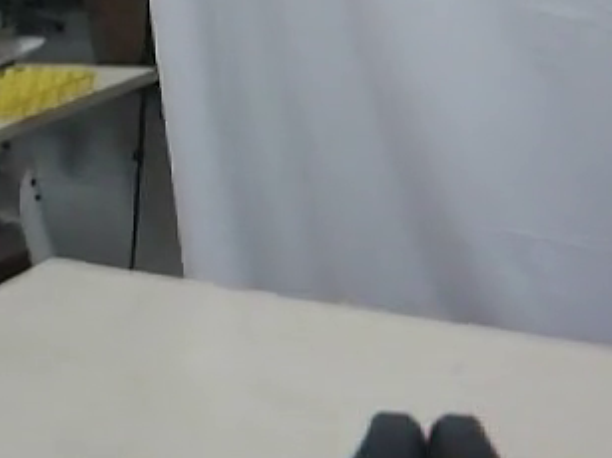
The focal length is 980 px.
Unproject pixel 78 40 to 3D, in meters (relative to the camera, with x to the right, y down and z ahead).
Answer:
(-0.996, -0.833, 4.495)

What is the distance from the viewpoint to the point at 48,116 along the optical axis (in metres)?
1.789

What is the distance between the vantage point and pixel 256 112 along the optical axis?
4.257 ft

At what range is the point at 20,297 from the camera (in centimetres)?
112.5

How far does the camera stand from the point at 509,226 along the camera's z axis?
4.028ft

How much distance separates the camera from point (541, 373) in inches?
32.01

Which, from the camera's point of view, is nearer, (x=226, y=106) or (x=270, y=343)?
(x=270, y=343)

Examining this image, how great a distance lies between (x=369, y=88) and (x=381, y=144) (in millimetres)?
75

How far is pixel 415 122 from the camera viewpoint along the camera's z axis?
1.219 metres

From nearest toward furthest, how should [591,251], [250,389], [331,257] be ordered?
[250,389]
[591,251]
[331,257]

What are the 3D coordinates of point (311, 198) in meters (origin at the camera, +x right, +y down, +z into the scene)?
(0.008, -0.042, 1.331)

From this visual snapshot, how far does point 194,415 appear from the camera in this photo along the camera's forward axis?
83.9 cm

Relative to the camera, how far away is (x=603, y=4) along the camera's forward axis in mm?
1066

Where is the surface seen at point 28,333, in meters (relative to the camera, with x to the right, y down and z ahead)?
(-0.280, 0.107, 1.036)

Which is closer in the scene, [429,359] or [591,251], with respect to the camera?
[429,359]

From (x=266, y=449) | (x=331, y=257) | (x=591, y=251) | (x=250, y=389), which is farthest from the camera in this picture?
(x=331, y=257)

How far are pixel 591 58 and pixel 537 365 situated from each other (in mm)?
431

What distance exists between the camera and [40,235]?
73.66 inches

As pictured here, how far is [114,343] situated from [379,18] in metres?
0.490

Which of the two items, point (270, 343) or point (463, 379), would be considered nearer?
point (463, 379)

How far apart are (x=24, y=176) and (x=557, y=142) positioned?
1036mm

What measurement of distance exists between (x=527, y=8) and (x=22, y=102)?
3.339 feet

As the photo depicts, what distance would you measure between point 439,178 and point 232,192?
29.9 cm
